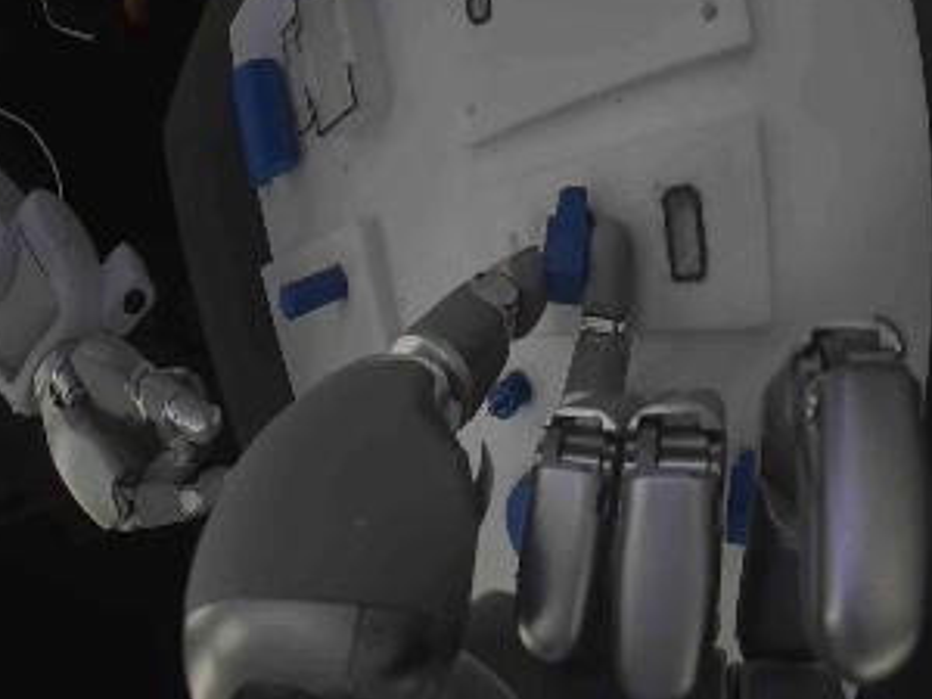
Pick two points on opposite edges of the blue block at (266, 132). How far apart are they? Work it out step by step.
Actual size ≈ 5.8 cm
Edge pixels: (252, 60), (275, 176)
Apparent size = √((275 - 252)² + (176 - 60)²) = 118 px
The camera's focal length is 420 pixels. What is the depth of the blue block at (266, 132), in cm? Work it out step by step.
Distance = focal length · actual size / apparent size = 420 · 5.8 / 118 = 20.6 cm
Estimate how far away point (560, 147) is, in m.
0.136
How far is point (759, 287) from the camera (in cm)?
10.4
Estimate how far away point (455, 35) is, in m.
0.139
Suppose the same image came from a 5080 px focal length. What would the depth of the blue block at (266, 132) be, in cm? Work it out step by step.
Distance = focal length · actual size / apparent size = 5080 · 5.8 / 118 = 249.7 cm
